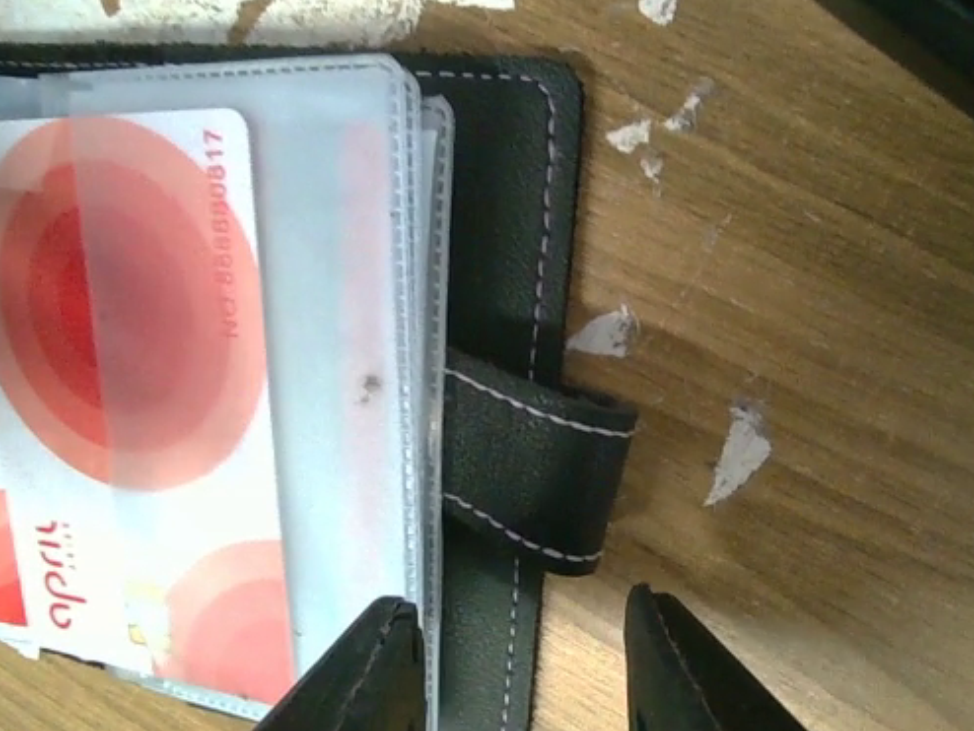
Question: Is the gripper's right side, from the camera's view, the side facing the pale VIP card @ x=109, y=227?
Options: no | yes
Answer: no

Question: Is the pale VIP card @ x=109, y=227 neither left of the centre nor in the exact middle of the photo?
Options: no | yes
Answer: no

